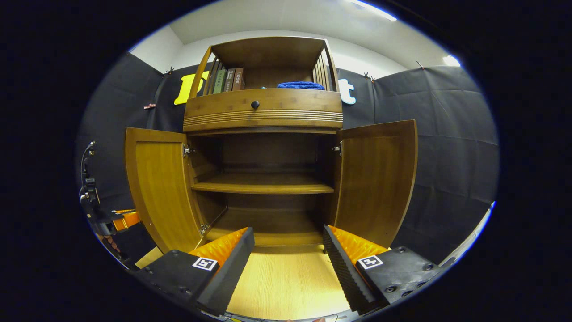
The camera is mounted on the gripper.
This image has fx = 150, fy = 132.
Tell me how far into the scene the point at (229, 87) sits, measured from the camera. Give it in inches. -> 22.9 inches or so.
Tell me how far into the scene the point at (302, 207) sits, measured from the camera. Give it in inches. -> 34.9 inches or so.
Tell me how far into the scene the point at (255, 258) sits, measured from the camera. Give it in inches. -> 20.4 inches or so.
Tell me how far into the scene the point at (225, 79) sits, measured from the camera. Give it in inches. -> 22.8 inches or so.
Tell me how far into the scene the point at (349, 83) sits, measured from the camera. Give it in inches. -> 40.7 inches or so.
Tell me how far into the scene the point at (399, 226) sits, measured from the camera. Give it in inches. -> 7.7 inches or so.
